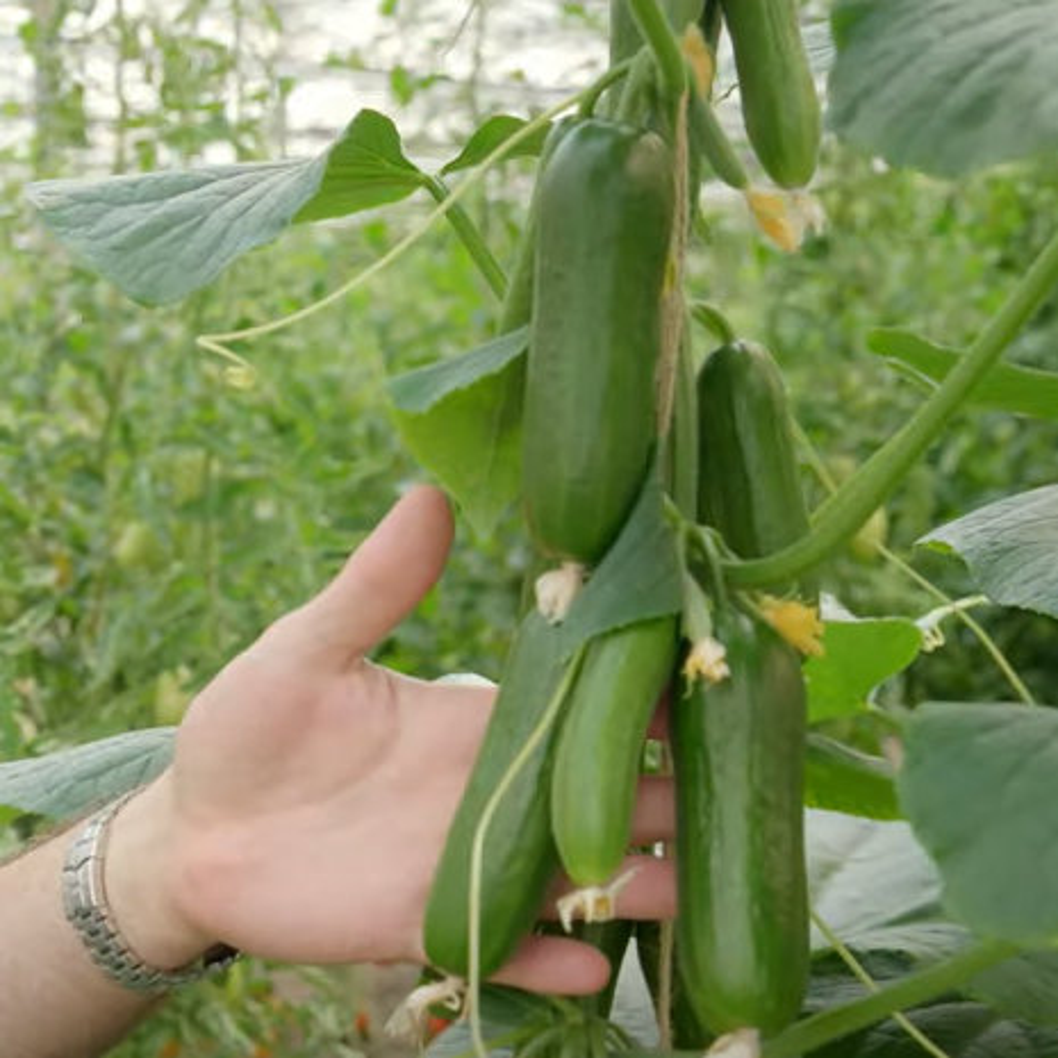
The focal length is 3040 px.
Physically, the cucumber at (592, 335) is about 5in in length.
Measured from the camera, the cucumber at (592, 335) is 36in away.
The distance separating the wristwatch at (103, 922) and the cucumber at (592, 335) is roughly 14in.
The depth of the wristwatch is 45in.
